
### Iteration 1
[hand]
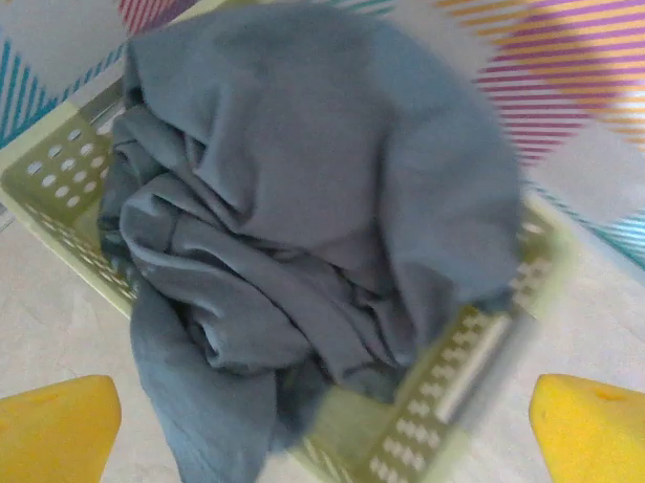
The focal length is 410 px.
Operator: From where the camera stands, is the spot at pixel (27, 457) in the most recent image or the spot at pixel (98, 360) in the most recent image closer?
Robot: the spot at pixel (27, 457) in the most recent image
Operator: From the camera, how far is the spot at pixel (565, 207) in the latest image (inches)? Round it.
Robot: around 15in

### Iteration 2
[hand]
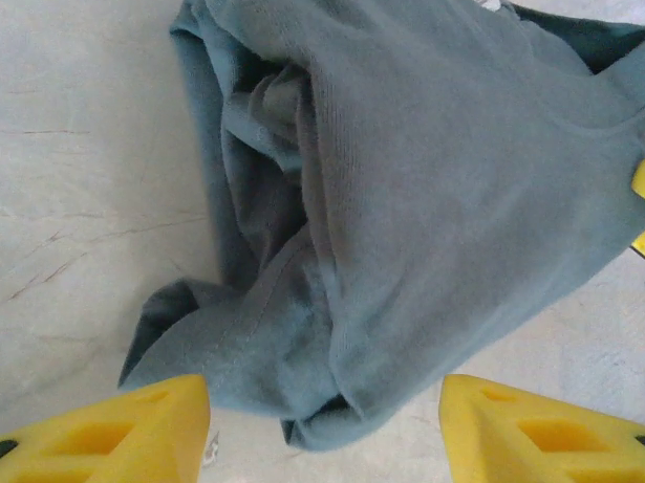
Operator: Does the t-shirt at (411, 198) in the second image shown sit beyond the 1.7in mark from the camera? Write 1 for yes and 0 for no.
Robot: 1
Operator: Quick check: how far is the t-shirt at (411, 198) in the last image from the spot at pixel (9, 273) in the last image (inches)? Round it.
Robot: around 4in
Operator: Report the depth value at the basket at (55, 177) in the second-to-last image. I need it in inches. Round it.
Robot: around 10in
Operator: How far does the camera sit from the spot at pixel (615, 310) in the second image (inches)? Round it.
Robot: around 16in
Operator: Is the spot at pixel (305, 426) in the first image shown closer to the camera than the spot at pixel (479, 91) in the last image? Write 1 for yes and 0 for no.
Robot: 0
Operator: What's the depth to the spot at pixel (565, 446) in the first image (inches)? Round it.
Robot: around 3in
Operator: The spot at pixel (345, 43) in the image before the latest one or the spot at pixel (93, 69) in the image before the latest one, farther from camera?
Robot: the spot at pixel (93, 69) in the image before the latest one
